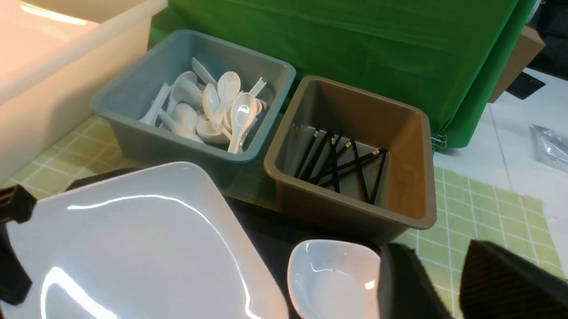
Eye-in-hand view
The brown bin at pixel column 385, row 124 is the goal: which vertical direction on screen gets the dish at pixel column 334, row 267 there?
up
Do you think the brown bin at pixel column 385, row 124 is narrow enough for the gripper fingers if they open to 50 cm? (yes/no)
yes
